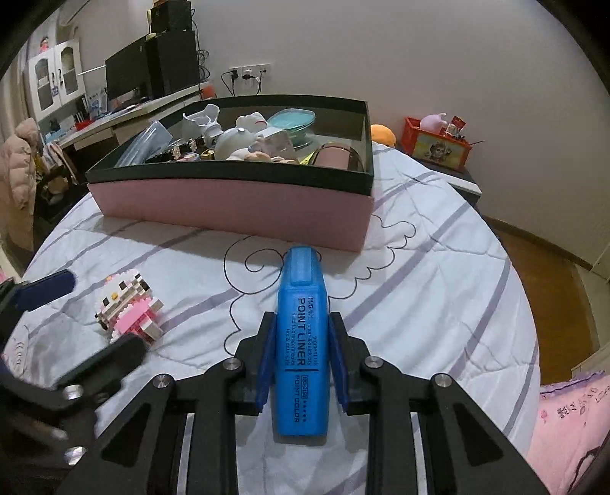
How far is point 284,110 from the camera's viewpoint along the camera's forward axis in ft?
0.84

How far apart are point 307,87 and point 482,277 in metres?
1.23

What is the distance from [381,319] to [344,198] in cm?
7.0

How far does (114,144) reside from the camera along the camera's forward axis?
1.23 meters

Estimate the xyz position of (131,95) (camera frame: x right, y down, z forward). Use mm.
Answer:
(-1146, -1126, 977)

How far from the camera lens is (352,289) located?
13.4 centimetres

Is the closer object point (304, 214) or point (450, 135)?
point (304, 214)

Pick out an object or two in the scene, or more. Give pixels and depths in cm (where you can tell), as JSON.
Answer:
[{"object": "red toy crate", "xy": [439, 143], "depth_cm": 83.6}, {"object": "striped bedspread", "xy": [439, 305], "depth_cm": 12.3}, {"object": "monitor", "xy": [126, 76]}, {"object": "wooden floor", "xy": [541, 274]}, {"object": "blue highlighter marker", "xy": [303, 343], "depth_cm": 10.1}]

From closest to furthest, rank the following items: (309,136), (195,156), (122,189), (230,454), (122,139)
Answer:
1. (230,454)
2. (122,189)
3. (195,156)
4. (309,136)
5. (122,139)

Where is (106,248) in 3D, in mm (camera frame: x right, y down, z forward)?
(-176, -11, 160)

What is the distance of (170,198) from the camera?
15.4cm

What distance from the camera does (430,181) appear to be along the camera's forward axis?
8.55 inches

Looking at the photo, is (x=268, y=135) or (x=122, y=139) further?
(x=122, y=139)

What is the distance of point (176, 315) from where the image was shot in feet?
0.40

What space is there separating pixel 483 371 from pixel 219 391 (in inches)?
5.35

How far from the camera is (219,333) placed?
11.7cm

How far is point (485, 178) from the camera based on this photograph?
40.71 inches

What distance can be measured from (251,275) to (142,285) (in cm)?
6.9
